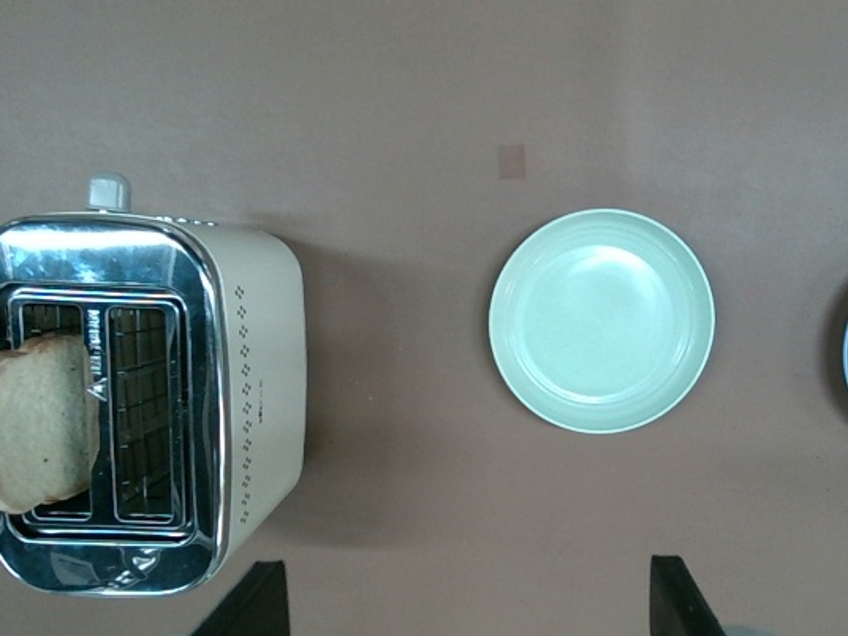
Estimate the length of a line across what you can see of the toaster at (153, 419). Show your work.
Actual span ≈ 24.5 cm
Edges: (153, 217), (153, 594)
Span in pixels = 594 − 217 = 377 px
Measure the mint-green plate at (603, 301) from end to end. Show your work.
Actual span ≈ 19.9 cm
Edges: (489, 321), (714, 321)
Span in pixels = 714 − 489 = 225 px
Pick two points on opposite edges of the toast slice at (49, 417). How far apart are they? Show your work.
Actual span ≈ 10.4 cm
Edges: (49, 336), (49, 502)
Span in pixels = 502 − 336 = 166 px
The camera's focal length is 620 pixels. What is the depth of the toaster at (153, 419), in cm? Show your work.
Depth = focal length × actual span ÷ span in pixels = 620 × 24.5 ÷ 377 = 40.3 cm
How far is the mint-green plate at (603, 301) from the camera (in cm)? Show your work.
Depth = focal length × actual span ÷ span in pixels = 620 × 19.9 ÷ 225 = 54.8 cm
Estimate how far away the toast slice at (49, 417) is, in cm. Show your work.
Depth = focal length × actual span ÷ span in pixels = 620 × 10.4 ÷ 166 = 38.8 cm
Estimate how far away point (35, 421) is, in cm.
36.7
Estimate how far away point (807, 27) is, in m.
0.535
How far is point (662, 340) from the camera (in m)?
0.557
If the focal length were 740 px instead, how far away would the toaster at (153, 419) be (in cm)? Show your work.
Depth = focal length × actual span ÷ span in pixels = 740 × 24.5 ÷ 377 = 48.1 cm
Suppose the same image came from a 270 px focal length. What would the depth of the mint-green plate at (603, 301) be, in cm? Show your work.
Depth = focal length × actual span ÷ span in pixels = 270 × 19.9 ÷ 225 = 23.9 cm
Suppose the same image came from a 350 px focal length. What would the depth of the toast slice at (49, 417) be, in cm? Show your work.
Depth = focal length × actual span ÷ span in pixels = 350 × 10.4 ÷ 166 = 21.9 cm
